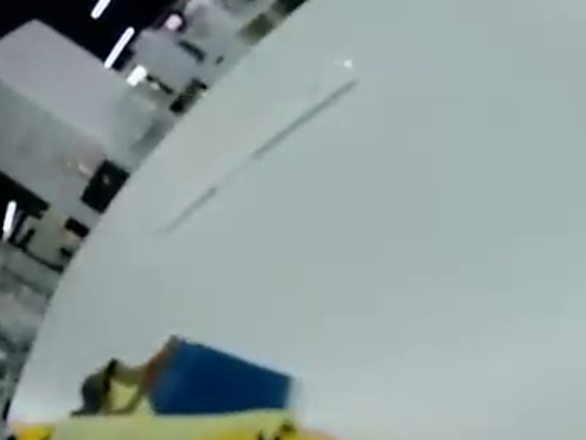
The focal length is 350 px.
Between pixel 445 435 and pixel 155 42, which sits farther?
pixel 155 42

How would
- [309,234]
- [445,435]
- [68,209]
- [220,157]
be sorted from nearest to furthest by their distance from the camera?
[445,435] < [309,234] < [220,157] < [68,209]

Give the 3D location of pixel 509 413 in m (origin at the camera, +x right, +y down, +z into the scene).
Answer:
(0.064, 0.052, 0.075)

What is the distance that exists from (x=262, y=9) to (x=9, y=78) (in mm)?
2004

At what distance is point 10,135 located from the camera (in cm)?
219.9

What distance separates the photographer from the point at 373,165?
193 mm

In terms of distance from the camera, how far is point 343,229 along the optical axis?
0.179 metres

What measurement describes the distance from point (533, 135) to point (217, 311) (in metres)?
0.205

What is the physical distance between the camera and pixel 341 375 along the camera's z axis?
126 mm

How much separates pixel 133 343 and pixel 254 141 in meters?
0.236

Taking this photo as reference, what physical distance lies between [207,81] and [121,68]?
355.1 cm

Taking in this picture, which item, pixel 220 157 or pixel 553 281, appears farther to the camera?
pixel 220 157

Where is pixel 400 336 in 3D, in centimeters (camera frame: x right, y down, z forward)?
(4.0, 4.1, 11.9)

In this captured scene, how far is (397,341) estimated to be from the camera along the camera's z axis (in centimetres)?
11.9

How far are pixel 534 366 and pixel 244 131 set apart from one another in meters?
0.384

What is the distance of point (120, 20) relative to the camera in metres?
4.517

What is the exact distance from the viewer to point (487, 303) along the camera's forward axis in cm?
10.2

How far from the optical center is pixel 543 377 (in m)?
0.074

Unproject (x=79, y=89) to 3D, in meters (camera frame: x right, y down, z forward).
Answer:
(-1.741, -1.169, 2.428)

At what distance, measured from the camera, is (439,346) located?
0.347ft

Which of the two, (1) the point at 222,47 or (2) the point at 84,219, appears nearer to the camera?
(1) the point at 222,47

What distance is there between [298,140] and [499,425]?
0.819 feet

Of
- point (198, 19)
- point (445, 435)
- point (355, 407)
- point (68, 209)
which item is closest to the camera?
point (445, 435)
